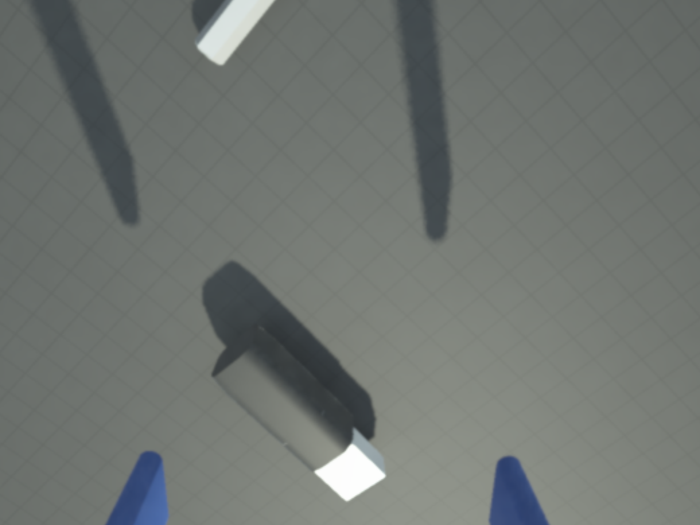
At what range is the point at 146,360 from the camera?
15.2 cm

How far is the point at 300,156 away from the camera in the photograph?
12.9cm

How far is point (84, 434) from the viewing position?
0.16 metres

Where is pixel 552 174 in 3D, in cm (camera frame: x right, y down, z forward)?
(5.0, -2.2, 13.1)

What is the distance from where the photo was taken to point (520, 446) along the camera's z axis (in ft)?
0.54

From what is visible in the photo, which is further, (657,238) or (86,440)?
(86,440)

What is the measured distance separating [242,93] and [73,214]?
5.6 centimetres

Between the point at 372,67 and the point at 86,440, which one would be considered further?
the point at 86,440

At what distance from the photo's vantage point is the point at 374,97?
0.405 feet

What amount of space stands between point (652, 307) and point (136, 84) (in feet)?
0.48

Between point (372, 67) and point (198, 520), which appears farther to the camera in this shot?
point (198, 520)

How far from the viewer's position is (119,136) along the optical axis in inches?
4.98

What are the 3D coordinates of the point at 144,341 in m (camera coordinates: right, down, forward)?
(-0.059, 0.023, 0.149)

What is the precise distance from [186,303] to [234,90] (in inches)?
2.36

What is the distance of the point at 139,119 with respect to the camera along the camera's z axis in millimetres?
125

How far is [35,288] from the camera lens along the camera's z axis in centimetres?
14.3

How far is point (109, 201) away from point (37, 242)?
25mm
